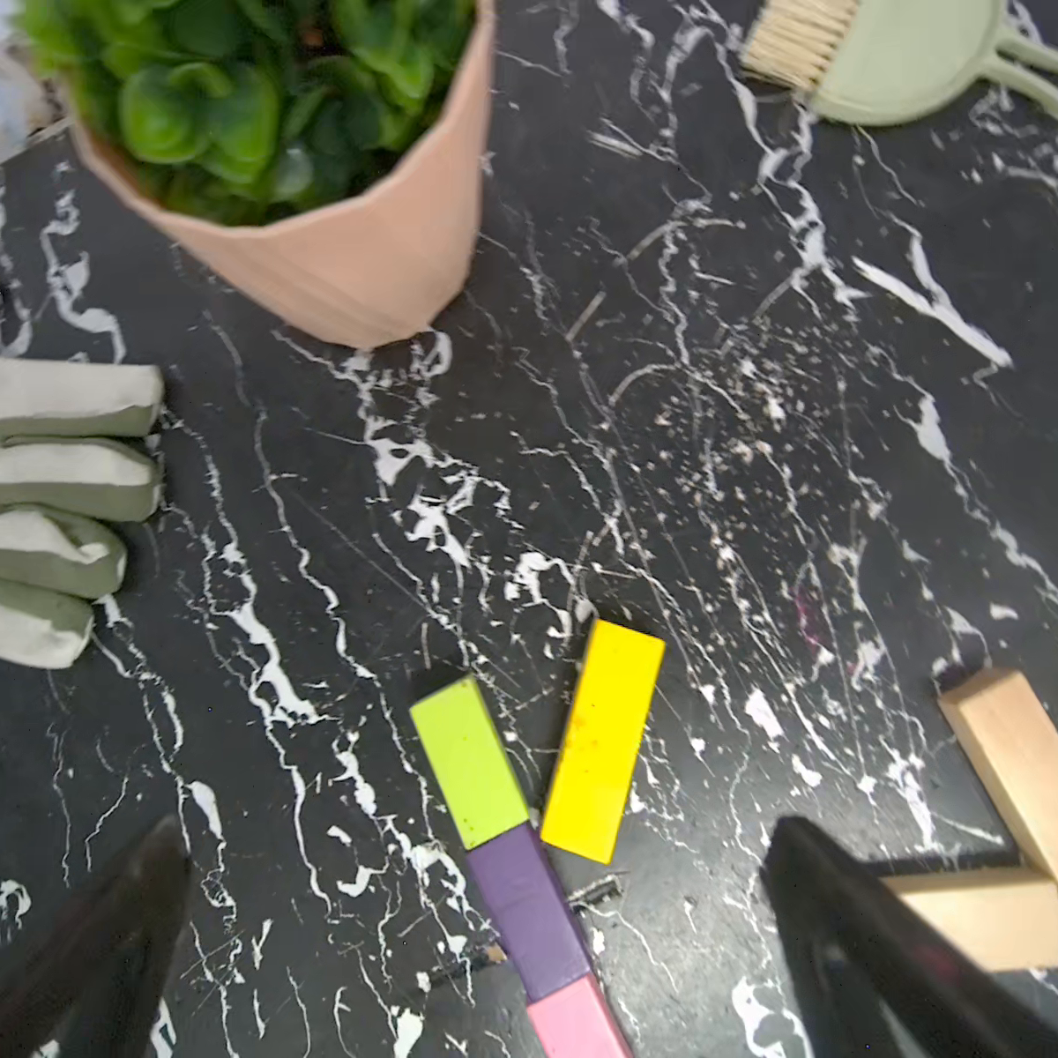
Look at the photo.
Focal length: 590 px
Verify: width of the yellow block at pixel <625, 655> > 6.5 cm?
no

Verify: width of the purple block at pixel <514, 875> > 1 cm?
yes

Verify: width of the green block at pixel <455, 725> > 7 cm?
no

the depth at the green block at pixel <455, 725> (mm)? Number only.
256

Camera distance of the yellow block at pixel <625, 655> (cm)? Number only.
25.4

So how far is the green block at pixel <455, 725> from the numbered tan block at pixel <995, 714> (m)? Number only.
0.222

